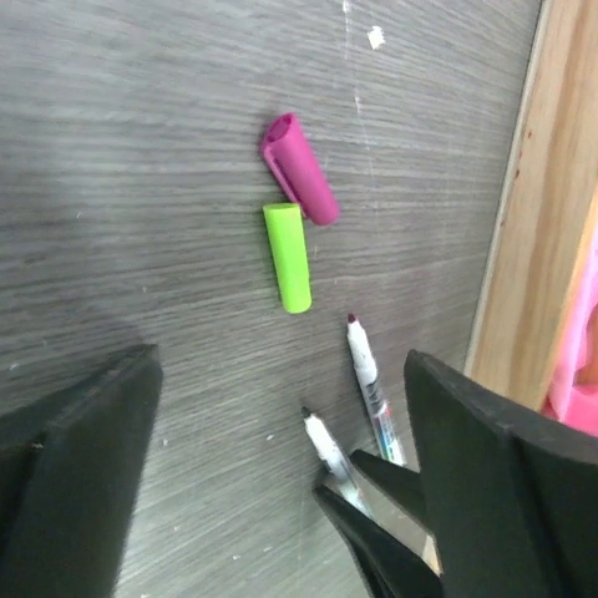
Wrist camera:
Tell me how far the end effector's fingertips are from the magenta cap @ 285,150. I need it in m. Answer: approx 0.064 meters
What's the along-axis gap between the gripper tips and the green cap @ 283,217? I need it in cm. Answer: 4.1 centimeters more.
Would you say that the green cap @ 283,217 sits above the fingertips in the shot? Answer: Yes.
